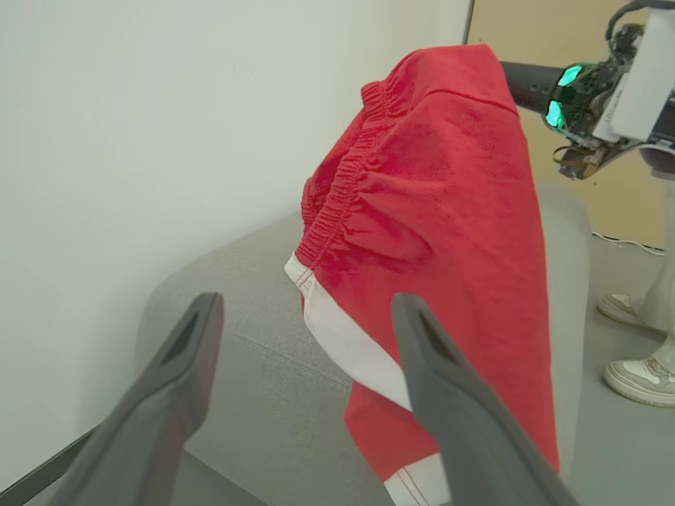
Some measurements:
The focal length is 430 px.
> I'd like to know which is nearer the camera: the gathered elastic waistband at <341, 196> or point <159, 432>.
Point <159, 432>.
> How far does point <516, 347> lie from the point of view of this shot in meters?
Approximately 0.205 m.
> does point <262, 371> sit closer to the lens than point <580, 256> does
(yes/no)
Yes.
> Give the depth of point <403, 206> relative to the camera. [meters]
Approximately 0.231 m.
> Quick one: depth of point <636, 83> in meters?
Approximately 0.202 m.
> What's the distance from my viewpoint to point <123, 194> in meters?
Approximately 0.596 m.
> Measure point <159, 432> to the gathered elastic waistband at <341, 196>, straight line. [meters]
Approximately 0.199 m.
